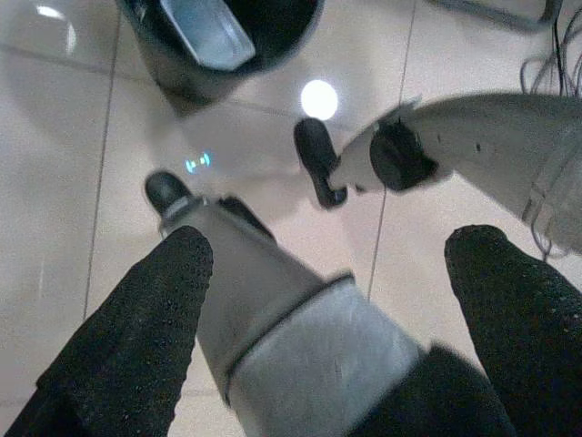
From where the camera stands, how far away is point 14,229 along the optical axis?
548 mm

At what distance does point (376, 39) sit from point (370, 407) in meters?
0.712

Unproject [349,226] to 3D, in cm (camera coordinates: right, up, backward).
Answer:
(10.9, -1.8, -72.5)

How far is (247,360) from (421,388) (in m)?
0.065

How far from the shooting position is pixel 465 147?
1.011 ft

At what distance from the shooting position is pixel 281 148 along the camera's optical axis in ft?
2.173

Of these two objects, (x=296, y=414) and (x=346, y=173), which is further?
(x=346, y=173)

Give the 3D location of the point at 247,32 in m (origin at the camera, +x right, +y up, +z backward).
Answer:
(-0.075, 0.302, -0.604)

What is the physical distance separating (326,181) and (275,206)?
104 millimetres

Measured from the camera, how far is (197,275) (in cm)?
9.1

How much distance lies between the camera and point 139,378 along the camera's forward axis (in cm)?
6.4

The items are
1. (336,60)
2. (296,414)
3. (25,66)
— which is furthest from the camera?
(336,60)

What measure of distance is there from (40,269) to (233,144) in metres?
0.357

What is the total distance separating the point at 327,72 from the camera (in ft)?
2.196

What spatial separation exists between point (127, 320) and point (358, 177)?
472 mm

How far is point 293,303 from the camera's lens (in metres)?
0.153

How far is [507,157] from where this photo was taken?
0.865 ft

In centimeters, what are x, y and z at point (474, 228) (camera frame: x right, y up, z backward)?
(4.8, -0.3, -9.8)

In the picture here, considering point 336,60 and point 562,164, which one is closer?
point 562,164

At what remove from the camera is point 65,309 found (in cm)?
58.3

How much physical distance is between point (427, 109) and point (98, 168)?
0.484m

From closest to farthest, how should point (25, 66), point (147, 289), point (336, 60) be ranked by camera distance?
point (147, 289)
point (25, 66)
point (336, 60)

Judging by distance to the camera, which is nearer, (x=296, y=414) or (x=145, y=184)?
(x=296, y=414)
